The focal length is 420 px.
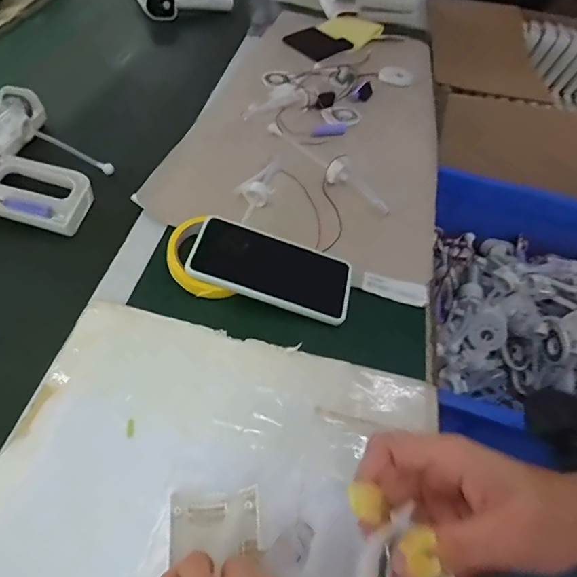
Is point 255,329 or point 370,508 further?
point 255,329

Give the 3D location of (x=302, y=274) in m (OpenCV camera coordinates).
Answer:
(0.014, -0.015, 0.444)

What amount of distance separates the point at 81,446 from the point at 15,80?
0.627 metres

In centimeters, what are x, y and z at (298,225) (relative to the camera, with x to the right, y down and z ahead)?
(1.2, -8.3, 54.9)

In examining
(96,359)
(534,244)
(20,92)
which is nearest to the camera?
(96,359)

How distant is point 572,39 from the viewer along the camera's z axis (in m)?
1.029

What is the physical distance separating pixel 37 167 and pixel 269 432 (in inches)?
16.42

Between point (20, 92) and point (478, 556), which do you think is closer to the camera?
point (478, 556)

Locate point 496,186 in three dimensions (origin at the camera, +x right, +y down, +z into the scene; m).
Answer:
(0.322, -0.160, 0.664)

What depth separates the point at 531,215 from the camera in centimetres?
67.5

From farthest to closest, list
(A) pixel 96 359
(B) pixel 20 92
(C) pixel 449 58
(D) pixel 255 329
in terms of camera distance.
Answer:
(C) pixel 449 58
(B) pixel 20 92
(D) pixel 255 329
(A) pixel 96 359

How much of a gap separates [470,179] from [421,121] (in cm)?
12.1

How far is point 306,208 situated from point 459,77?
692mm

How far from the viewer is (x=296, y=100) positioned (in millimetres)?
647

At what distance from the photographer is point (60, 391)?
0.349 metres

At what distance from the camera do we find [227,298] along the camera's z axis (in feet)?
1.381

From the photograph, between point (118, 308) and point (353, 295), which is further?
point (353, 295)

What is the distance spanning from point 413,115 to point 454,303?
1.040 feet

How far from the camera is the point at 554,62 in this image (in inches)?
42.97

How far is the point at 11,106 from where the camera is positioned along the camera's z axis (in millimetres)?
553

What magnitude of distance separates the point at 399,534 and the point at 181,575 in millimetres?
125

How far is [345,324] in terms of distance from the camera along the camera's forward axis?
0.428m

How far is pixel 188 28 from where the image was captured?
849 mm
